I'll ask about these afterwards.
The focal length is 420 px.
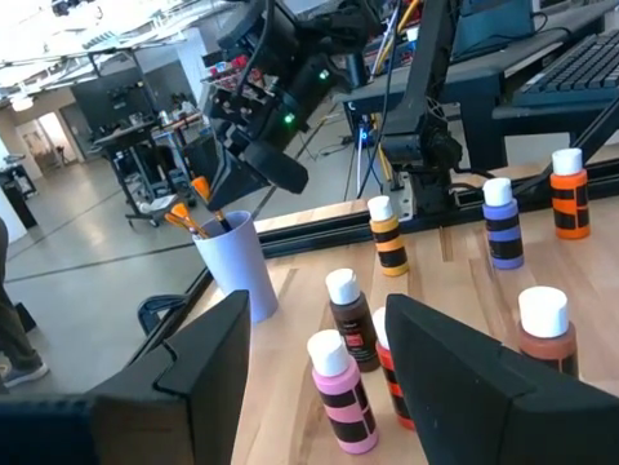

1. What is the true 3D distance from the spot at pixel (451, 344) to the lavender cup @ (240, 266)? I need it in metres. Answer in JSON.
{"value_m": 0.43}
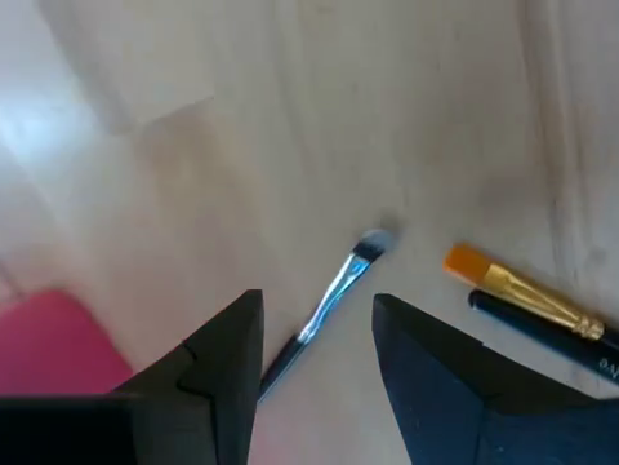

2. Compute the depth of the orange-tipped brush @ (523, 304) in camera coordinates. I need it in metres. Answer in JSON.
{"value_m": 0.12}
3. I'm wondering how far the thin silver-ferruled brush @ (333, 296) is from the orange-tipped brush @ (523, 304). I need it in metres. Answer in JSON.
{"value_m": 0.05}
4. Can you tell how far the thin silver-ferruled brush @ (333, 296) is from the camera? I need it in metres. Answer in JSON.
{"value_m": 0.14}
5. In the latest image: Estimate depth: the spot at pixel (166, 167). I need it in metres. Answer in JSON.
{"value_m": 0.13}
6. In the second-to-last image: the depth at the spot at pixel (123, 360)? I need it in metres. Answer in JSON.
{"value_m": 2.11}
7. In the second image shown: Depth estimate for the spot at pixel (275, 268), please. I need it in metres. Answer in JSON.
{"value_m": 0.14}
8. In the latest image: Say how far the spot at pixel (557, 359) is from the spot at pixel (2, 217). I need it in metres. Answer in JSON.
{"value_m": 0.21}
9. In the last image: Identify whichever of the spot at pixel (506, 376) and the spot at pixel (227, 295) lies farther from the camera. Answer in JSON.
{"value": "spot at pixel (227, 295)"}
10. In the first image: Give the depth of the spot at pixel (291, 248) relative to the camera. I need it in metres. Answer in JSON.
{"value_m": 0.68}
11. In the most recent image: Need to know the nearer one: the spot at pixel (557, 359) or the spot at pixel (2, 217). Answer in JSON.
{"value": "spot at pixel (557, 359)"}
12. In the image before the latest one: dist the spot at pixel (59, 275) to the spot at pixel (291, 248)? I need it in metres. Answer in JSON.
{"value_m": 3.74}
